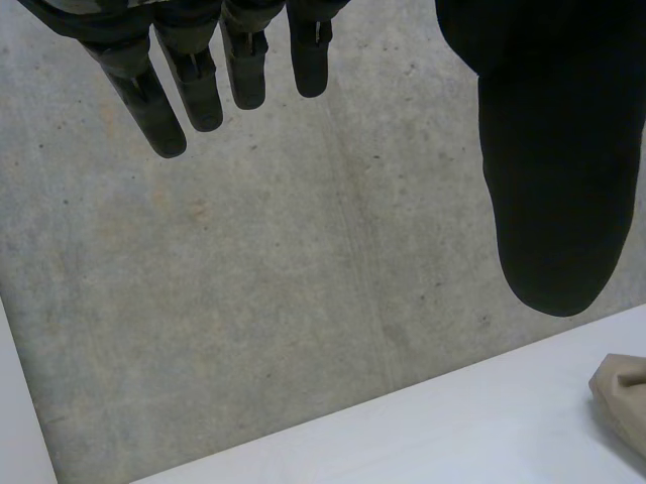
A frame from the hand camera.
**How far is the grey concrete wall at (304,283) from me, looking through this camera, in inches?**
27.5 in

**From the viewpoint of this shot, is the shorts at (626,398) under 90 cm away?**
Yes

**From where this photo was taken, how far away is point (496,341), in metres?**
0.769 m

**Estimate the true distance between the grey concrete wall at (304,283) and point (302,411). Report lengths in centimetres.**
22.8 cm

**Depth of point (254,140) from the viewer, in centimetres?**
67.7 cm

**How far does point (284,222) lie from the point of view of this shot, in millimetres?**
689 mm

